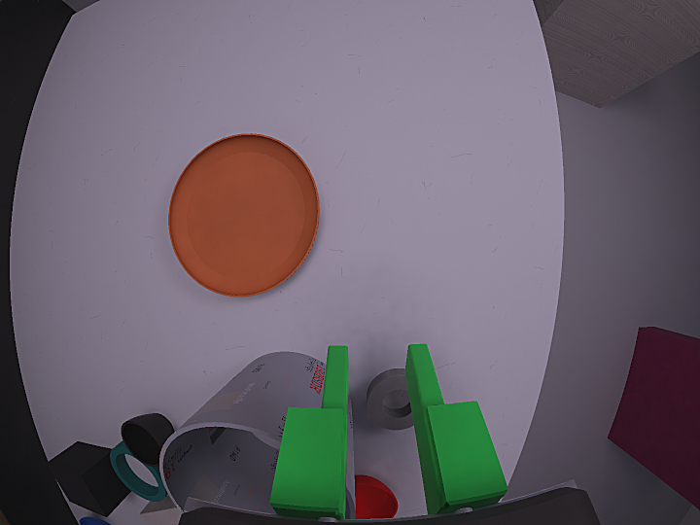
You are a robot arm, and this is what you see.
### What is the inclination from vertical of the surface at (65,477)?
90°.

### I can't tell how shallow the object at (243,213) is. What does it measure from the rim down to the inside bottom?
0.013 m.

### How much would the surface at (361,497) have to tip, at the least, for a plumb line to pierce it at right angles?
0°.

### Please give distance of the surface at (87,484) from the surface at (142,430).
0.141 m.

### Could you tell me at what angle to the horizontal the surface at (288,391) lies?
88°.

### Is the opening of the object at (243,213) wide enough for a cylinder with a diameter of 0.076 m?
Yes.

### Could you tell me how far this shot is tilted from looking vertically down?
2°.

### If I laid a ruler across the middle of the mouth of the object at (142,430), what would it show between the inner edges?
0.057 m.

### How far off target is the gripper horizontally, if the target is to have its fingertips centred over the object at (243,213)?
0.148 m.

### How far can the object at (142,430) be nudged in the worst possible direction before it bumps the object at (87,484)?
0.106 m.

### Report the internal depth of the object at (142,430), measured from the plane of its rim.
0.041 m.

